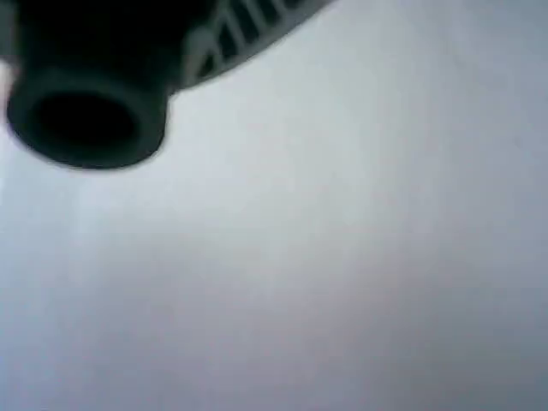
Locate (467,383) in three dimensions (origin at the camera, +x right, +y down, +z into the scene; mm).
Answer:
(101, 97, 213)

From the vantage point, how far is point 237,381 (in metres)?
0.217

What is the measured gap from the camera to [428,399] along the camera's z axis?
8.50 inches

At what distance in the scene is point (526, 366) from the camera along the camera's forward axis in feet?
0.685

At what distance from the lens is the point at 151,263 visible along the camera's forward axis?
0.199 metres

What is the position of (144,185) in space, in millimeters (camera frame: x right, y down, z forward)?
(-68, -10, 188)

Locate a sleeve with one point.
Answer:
(86, 120)

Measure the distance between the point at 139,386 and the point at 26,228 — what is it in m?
0.106

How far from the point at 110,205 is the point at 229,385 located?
11.8 cm

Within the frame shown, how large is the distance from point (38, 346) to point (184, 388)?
0.277 ft

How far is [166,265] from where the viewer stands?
0.199 metres

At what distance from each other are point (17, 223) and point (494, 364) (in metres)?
0.260

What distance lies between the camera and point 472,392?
0.703 feet

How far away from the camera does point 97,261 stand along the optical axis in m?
0.200

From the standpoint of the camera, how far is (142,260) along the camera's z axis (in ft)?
0.652
